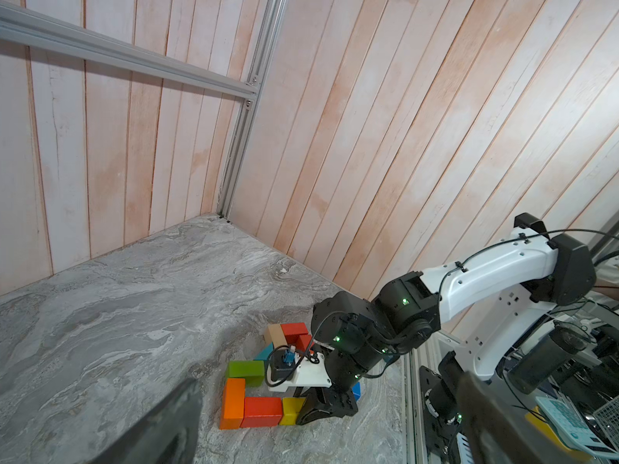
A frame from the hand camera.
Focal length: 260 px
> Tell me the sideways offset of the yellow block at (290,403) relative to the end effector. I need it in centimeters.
left: 6.3 cm
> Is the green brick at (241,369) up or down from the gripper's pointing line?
down
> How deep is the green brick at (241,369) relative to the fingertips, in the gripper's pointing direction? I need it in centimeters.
roughly 23.5 cm
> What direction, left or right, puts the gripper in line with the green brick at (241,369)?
left
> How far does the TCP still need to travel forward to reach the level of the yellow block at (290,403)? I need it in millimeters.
roughly 205 mm
